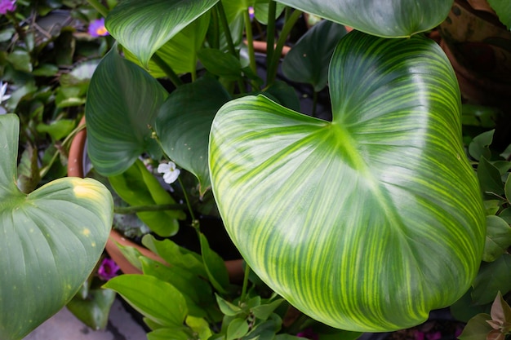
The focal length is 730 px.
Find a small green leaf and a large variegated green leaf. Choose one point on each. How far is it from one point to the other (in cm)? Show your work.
Small green leaf: at (152, 298), depth: about 82.8 cm
Large variegated green leaf: at (356, 190), depth: about 64.0 cm
Gap across the image: about 24.2 cm
Depth gap = 82.8 - 64.0 = 18.8 cm
Straight-line distance = sqrt(gap across the image^2 + depth gap^2) = sqrt(24.2^2 + 18.8^2) = 30.6 cm
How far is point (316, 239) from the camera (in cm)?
63.0
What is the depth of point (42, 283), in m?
0.649
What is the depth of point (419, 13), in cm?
66.1
